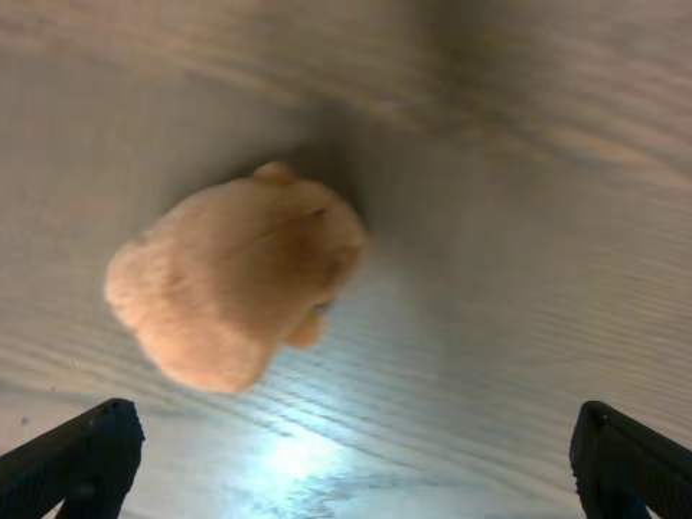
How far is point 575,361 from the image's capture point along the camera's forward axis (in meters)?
0.250

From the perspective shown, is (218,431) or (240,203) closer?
(240,203)

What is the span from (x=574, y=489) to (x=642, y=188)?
167 millimetres

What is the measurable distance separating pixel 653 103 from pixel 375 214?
16.2 centimetres

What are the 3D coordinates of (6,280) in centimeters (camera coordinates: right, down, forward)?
(-19.3, 1.2, 26.5)

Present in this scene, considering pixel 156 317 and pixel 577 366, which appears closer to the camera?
pixel 156 317

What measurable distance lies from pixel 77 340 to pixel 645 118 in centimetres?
33.7

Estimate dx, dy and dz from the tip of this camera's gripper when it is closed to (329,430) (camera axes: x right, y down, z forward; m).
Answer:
(-0.009, 0.059, 0.160)

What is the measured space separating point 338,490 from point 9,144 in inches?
10.59

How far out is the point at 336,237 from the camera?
201 millimetres

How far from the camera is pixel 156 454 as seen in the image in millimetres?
260

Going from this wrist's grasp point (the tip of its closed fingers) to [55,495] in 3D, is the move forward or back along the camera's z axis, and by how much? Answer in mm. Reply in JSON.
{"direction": "back", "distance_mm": 20}

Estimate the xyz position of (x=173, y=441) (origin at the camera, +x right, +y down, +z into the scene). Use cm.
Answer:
(-9.6, 10.1, 25.9)

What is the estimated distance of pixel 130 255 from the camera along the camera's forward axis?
0.187 m

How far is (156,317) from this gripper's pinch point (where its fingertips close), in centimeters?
11.2

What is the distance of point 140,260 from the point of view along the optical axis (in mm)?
183

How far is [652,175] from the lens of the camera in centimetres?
25.0

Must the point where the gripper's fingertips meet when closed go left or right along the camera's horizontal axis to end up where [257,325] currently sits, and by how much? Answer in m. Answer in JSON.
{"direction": "left", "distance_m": 0.034}

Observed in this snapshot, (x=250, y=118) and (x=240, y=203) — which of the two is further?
(x=250, y=118)

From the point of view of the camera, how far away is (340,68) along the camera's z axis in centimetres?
25.9

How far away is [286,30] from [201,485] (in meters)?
0.257

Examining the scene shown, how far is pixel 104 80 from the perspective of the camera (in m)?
0.265

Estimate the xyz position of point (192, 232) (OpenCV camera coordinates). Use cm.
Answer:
(-5.8, -1.0, 17.9)

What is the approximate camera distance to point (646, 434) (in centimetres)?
7.6

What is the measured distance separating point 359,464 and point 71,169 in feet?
0.757
